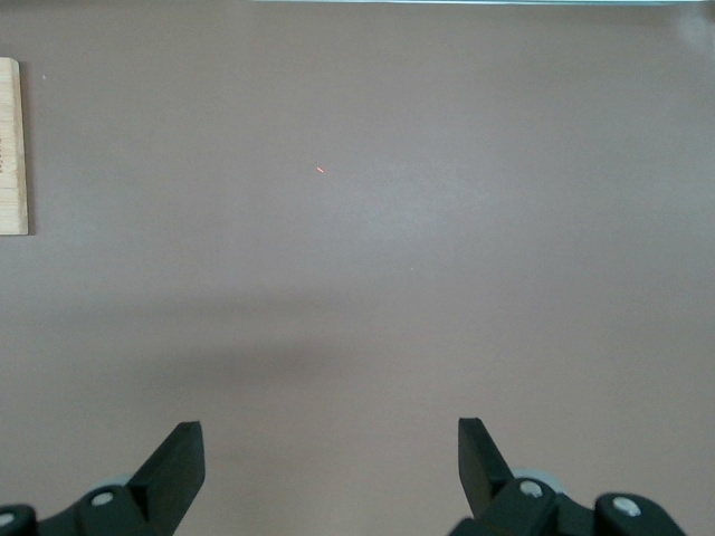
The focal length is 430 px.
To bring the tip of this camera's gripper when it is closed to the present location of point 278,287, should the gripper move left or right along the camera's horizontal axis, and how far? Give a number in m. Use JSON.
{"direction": "left", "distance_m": 0.107}

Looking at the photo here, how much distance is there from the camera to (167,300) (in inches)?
24.44

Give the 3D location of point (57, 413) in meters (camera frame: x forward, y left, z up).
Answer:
(0.624, 0.442, -0.210)

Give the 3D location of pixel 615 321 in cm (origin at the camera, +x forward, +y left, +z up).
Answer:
(65.3, -38.7, -7.8)

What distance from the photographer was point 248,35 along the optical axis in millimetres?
601

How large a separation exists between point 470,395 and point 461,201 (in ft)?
0.955

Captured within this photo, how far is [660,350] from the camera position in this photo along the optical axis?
659mm

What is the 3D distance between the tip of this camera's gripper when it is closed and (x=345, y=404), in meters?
0.500

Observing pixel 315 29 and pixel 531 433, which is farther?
pixel 531 433

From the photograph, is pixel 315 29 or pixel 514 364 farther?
pixel 514 364

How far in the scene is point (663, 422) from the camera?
667mm

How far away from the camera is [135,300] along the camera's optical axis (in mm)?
619

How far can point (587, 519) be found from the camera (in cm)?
9.9

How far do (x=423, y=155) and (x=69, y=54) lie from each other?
51.2 cm

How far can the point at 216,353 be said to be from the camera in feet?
2.063

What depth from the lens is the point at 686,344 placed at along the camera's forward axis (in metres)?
0.660

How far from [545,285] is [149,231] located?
1.916 ft

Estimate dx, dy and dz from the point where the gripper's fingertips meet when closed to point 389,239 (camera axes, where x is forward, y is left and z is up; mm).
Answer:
(466, -53, 104)

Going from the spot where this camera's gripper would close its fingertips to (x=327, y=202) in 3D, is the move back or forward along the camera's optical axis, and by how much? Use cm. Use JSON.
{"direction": "forward", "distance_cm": 45.8}

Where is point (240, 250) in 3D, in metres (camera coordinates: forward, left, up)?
(0.621, 0.172, 0.027)

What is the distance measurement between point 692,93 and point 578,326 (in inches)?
15.09

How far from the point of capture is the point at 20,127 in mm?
587

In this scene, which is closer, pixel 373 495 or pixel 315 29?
pixel 315 29

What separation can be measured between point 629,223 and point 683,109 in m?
0.184

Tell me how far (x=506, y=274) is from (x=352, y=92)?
346 mm
